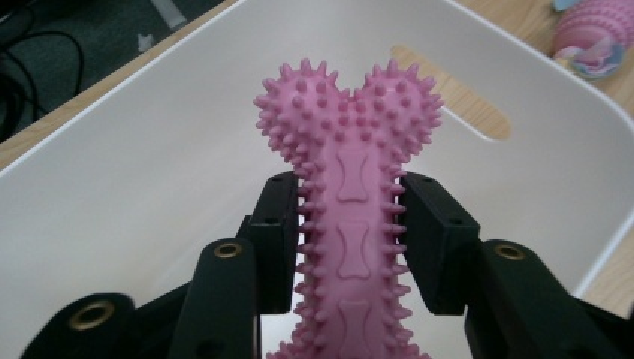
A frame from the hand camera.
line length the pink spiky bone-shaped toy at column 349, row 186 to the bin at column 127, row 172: 153 millimetres
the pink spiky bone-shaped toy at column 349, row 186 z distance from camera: 78 millimetres
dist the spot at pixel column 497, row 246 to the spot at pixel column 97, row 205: 196 millimetres
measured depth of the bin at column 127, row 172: 181 millimetres
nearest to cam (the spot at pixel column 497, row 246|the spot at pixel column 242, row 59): The spot at pixel column 497, row 246
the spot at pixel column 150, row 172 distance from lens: 192 millimetres
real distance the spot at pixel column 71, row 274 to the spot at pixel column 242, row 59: 164 millimetres
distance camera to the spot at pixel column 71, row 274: 193 millimetres
